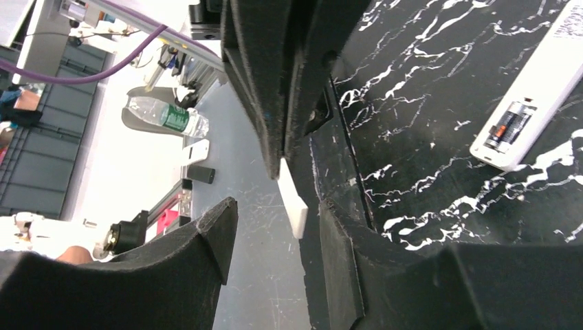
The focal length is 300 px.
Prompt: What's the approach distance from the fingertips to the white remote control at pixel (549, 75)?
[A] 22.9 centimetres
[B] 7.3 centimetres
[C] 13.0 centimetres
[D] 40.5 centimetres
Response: [C]

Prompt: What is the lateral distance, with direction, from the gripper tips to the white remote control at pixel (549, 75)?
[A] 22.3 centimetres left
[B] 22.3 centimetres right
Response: [B]

